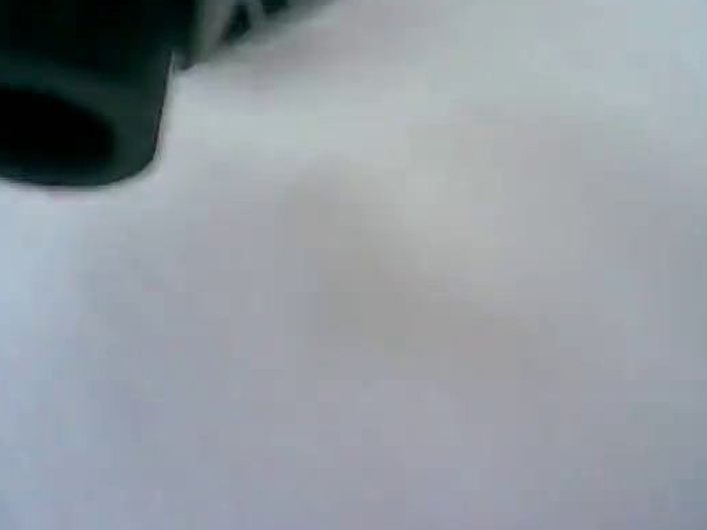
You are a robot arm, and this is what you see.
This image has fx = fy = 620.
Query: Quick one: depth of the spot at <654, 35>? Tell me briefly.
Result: Seen from the camera, the spot at <654, 35> lies at a depth of 8.0 cm.
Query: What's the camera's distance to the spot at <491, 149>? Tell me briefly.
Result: From the viewpoint of this photo, the spot at <491, 149> is 6.6 cm away.
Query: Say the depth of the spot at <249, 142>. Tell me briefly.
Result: The estimated depth of the spot at <249, 142> from the camera is 6.1 cm.
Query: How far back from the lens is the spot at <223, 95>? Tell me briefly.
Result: The camera sees the spot at <223, 95> at a depth of 6.3 cm.
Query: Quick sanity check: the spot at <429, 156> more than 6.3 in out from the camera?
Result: Nope
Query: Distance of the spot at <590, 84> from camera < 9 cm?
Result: Yep
